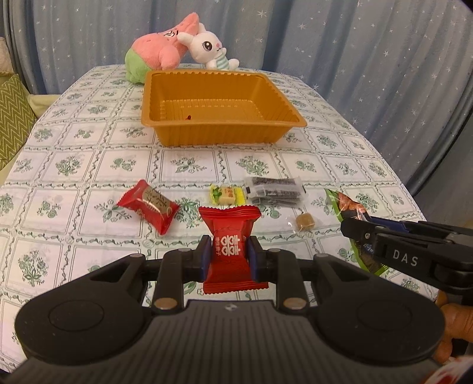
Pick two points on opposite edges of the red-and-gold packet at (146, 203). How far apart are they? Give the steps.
True span ~ 6.3 cm
Edge pixels: (127, 190), (172, 221)
Span in pixels = sqrt((172 - 127)**2 + (221 - 190)**2) = 55 px
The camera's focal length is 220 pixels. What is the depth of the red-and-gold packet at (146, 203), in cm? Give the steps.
Distance = focal length * true span / span in pixels = 220 * 6.3 / 55 = 25.2 cm
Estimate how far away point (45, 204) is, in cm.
22.7
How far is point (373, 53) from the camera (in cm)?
66.2
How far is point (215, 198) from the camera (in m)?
0.285
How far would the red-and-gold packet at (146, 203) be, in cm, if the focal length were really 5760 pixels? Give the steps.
Distance = focal length * true span / span in pixels = 5760 * 6.3 / 55 = 659.8 cm
